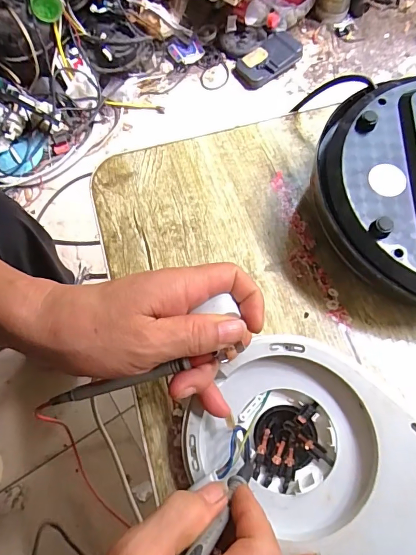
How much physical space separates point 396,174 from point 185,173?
0.200 metres

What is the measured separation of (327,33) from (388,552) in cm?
127.6

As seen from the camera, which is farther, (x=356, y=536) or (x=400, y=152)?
(x=400, y=152)

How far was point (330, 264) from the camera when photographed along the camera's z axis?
373 mm

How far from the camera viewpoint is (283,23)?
3.766 ft

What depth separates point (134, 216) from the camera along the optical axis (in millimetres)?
397

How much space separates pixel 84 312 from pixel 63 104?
0.964m

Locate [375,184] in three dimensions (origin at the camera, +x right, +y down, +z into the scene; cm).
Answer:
(13.7, -7.6, 33.2)

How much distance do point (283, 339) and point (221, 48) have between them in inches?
42.40

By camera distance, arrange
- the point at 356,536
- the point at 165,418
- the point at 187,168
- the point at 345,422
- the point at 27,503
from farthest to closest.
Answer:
the point at 27,503 → the point at 187,168 → the point at 165,418 → the point at 345,422 → the point at 356,536

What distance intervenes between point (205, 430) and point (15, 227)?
27.5 cm

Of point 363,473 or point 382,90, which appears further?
point 382,90

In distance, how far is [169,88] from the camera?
1106mm

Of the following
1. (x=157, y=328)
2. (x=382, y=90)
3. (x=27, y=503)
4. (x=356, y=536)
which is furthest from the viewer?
(x=27, y=503)

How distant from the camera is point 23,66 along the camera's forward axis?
975 mm

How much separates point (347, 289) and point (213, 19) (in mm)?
1068

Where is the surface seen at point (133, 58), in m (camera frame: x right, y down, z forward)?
(-0.193, -0.563, 1.033)

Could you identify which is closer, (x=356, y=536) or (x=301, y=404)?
(x=356, y=536)

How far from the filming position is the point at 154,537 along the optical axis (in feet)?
0.659

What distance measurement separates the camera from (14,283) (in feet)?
0.784

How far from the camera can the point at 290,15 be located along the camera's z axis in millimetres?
1152

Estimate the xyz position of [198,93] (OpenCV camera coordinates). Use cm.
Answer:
(-2.8, -50.6, 110.9)

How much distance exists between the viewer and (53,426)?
2.515 feet
